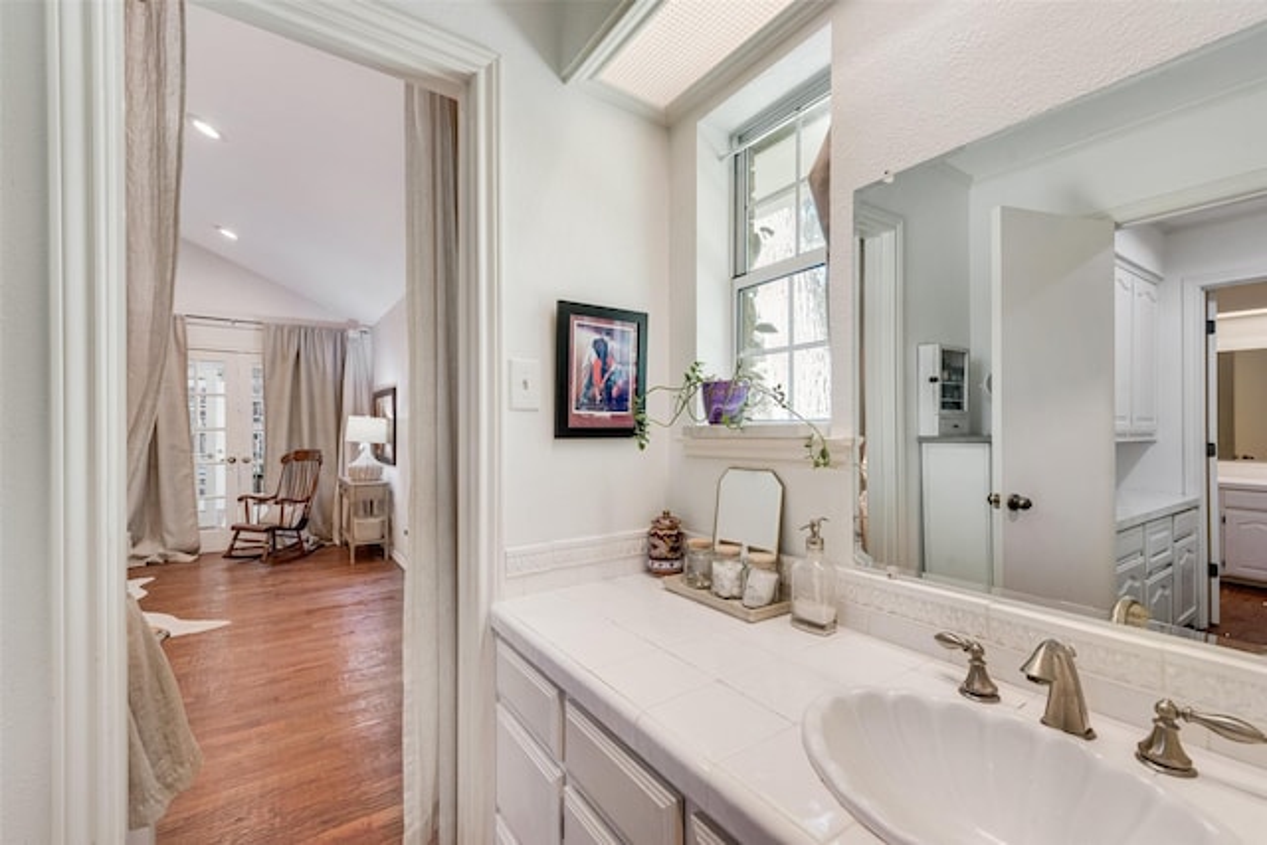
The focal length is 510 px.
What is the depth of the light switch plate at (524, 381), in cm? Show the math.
Edge pixels: (524, 358), (524, 411)
Physical span ≈ 14.5 cm
Span in pixels = 411 - 358 = 53 px
Distance from the camera = focal length · physical span / span in pixels = 510 · 14.5 / 53 = 139.5 cm
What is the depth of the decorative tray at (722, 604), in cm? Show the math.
Edge pixels: (664, 587), (790, 611)
Physical span ≈ 31.3 cm
Span in pixels = √((790 - 664)² + (611 - 587)²) = 128 px
Distance from the camera = focal length · physical span / span in pixels = 510 · 31.3 / 128 = 124.7 cm
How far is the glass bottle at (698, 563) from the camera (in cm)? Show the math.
Edge pixels: (699, 536), (696, 588)
Physical span ≈ 14.6 cm
Span in pixels = √((699 - 696)² + (588 - 536)²) = 52 px
Distance from the camera = focal length · physical span / span in pixels = 510 · 14.6 / 52 = 143.2 cm
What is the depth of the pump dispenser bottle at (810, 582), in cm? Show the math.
Edge pixels: (815, 518), (820, 633)
Physical span ≈ 26.1 cm
Span in pixels = √((820 - 815)² + (633 - 518)²) = 115 px
Distance from the camera = focal length · physical span / span in pixels = 510 · 26.1 / 115 = 115.7 cm
